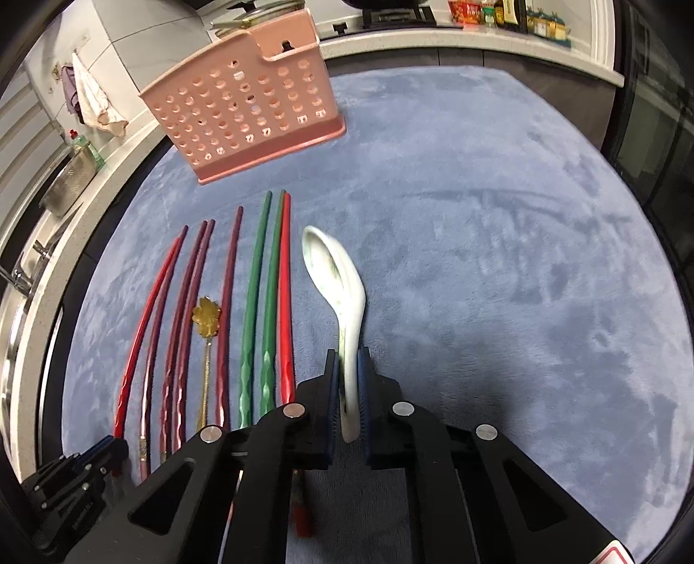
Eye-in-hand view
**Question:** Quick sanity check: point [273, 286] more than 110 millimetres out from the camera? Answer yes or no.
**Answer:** yes

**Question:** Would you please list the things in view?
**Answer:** A pale spoon, red, dark red and green sticks, a gold-topped utensil, a pink basket, a black gripper, a metal bowl, a sink, a stove, hanging cloths and some bottles.

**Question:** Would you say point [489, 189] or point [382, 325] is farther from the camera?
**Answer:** point [489, 189]

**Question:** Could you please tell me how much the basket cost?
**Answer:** I'm sorry, but I can't tell its price from the photo.

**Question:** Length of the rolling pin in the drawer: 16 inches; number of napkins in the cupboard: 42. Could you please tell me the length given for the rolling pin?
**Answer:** 16 inches

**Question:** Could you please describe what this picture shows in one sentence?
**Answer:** A black gripper holds a pale spoon above a mottled blue-grey surface in a kitchen, beside a row of red, dark red and green sticks and a gold-topped utensil, with a pink perforated basket behind them.

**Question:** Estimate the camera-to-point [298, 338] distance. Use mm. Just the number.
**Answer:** 150

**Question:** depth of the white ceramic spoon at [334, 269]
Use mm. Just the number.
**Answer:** 155

